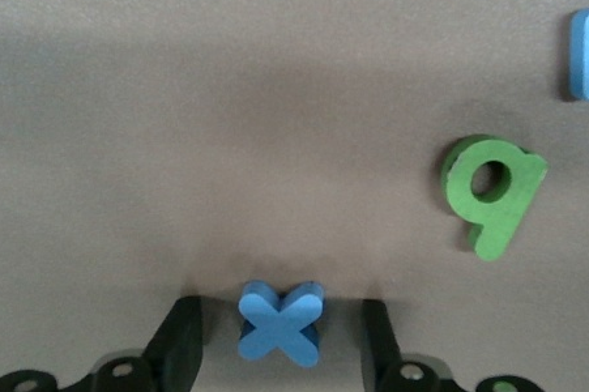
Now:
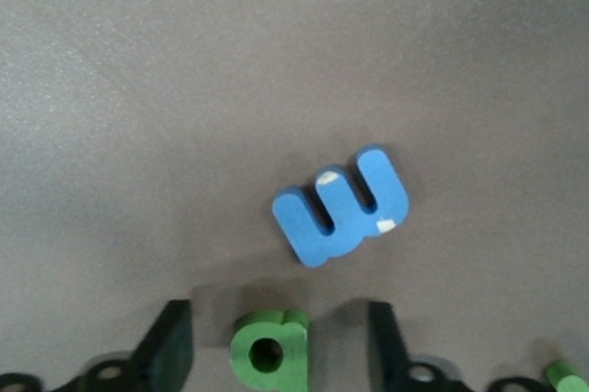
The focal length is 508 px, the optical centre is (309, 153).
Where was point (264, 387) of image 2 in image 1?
[469, 216]
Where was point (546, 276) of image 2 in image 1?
out of view
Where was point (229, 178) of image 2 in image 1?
out of view
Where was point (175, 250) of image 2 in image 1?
[440, 29]
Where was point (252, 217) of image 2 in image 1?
[540, 27]
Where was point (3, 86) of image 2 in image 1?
out of view
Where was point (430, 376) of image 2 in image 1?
on the gripper
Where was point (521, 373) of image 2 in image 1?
out of view
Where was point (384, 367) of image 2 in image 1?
on the gripper
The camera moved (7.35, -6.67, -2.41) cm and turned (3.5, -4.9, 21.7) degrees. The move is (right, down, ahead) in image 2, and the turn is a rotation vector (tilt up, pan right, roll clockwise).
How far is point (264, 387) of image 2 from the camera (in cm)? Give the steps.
In image 1: (469, 216)
Lens distortion: small
Corrected for the turn = (469, 216) rotated by (-3.5, 4.9, -21.7) degrees = (537, 175)
Parallax in x = 537 − 264 = 273 px
Pixels from centre = 537 − 309 = 228 px
Depth = (focal length × move right − pixels from centre × move ahead) ÷ parallax = (508 × 7.35 − 228 × (-2.41)) ÷ 273 = (3733.8 − (-549.48)) ÷ 273 = 4283.28 ÷ 273 = 15.7 cm
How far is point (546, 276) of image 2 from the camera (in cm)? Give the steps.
In image 1: out of view, so can't triangulate
Depth by eye ≈ 15.5 cm
